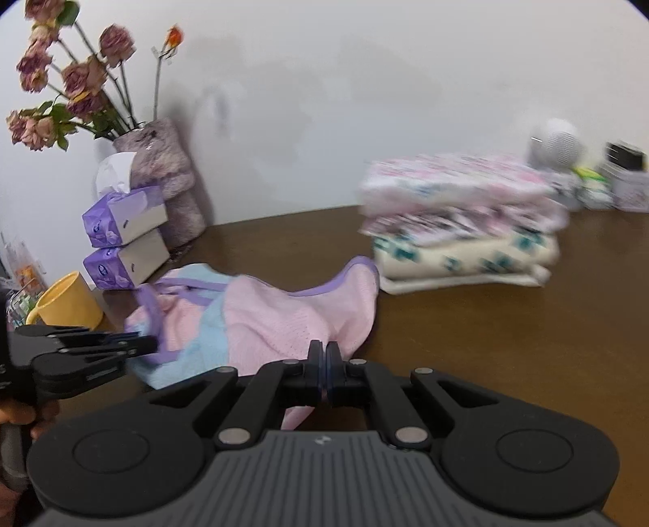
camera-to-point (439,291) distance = 0.262 metres.
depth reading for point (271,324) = 0.191 metres.
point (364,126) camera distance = 0.432 metres.
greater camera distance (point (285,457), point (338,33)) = Point (338,33).
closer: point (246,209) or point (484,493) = Point (484,493).
